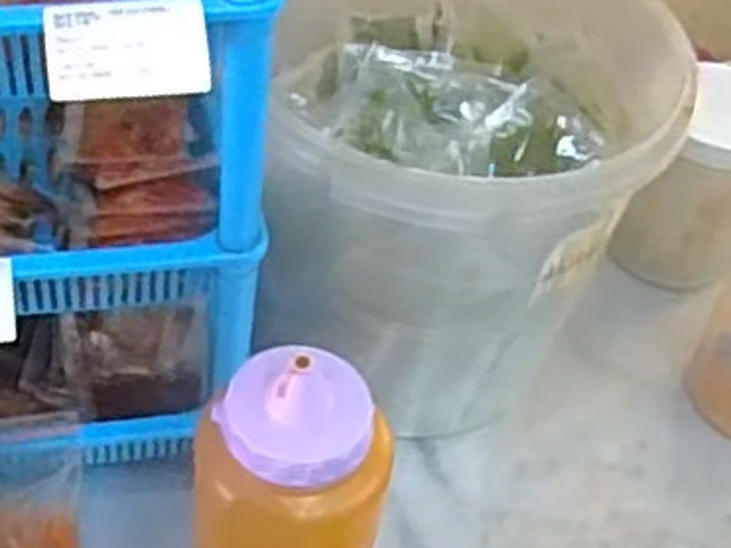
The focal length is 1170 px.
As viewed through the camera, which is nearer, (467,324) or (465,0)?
(467,324)

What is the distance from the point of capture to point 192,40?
1.438ft

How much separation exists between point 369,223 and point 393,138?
69mm

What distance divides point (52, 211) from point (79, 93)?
0.676ft

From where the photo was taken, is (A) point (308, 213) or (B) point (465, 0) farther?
(B) point (465, 0)

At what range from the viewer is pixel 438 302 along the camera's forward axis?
64.9 cm

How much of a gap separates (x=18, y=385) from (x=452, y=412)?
0.265 m

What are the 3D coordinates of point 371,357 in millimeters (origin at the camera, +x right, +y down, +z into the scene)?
(3, 47, 662)

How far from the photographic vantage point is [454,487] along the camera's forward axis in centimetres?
71.5

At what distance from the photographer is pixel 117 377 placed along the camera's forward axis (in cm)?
68.5

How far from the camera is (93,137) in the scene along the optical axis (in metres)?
0.631

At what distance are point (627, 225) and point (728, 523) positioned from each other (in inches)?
7.96

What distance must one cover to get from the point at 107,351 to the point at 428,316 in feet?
0.624

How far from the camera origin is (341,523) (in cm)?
48.5

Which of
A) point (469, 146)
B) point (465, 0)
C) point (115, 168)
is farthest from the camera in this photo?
point (465, 0)

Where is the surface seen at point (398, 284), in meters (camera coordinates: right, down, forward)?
(0.018, 0.006, 0.644)

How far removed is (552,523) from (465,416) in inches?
3.20

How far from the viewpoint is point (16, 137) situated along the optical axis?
0.676m

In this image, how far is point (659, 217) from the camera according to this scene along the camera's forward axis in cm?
81.2

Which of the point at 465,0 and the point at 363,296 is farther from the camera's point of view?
the point at 465,0

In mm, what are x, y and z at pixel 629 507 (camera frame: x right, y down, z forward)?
(157, 140, 721)

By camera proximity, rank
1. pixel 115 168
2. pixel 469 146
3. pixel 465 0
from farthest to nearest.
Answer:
pixel 465 0 > pixel 469 146 > pixel 115 168

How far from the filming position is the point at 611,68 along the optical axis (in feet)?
2.292
